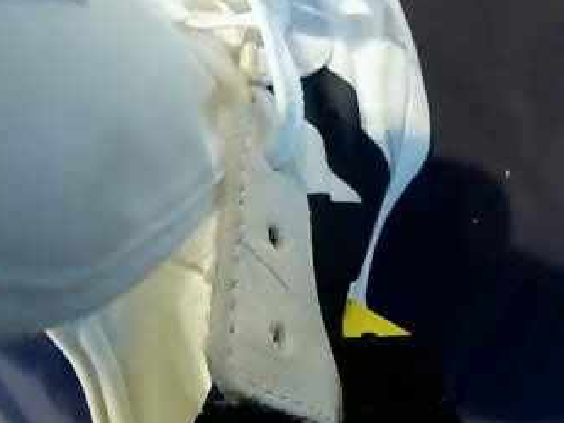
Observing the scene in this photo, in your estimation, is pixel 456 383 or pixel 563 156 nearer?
pixel 563 156

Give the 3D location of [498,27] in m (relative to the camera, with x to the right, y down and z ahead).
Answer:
(0.131, -0.111, 0.167)

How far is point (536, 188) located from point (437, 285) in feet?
0.261

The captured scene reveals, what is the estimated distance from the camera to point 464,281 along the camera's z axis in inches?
7.03

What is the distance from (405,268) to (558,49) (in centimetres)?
16.8

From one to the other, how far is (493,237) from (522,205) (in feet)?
0.083

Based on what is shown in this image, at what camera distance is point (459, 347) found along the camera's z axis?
0.179m

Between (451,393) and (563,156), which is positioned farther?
(451,393)

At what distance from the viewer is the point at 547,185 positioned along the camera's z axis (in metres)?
0.162

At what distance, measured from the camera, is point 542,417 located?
0.521 ft

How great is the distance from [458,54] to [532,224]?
110 millimetres

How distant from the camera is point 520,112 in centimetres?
16.6

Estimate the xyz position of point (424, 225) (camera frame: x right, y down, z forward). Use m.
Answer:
(0.078, 0.009, 0.186)

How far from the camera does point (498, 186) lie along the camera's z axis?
0.172 meters

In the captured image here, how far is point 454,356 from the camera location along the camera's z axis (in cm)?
18.0

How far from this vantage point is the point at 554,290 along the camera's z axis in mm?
160

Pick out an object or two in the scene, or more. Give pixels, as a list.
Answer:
- white sneaker [307, 39]
